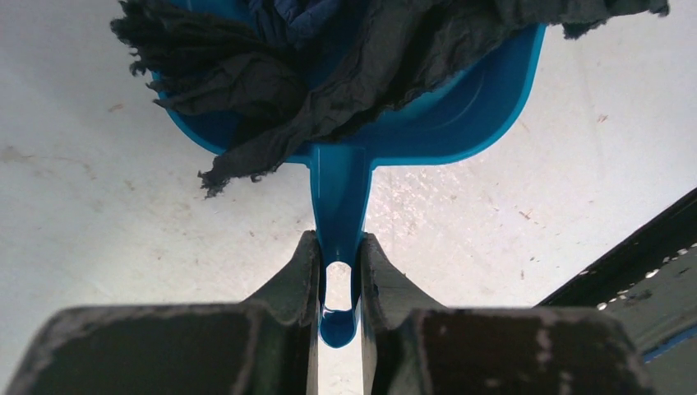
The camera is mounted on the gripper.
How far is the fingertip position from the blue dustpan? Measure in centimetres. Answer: 6.6
